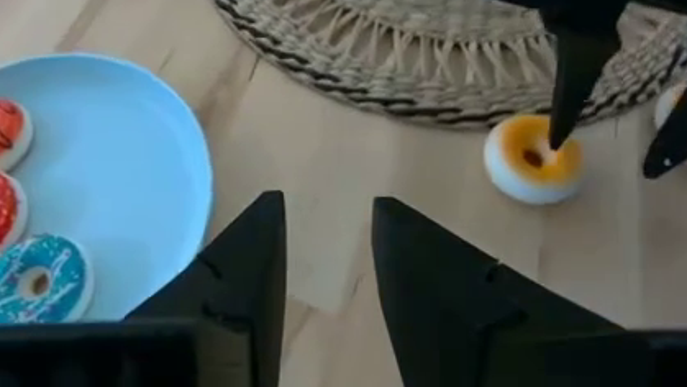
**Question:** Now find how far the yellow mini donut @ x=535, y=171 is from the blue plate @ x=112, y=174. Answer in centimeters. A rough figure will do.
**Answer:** approximately 23 centimeters

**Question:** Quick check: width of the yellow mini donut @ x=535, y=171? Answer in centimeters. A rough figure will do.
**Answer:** approximately 5 centimeters

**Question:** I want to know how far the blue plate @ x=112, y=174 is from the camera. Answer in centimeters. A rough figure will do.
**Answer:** approximately 30 centimeters

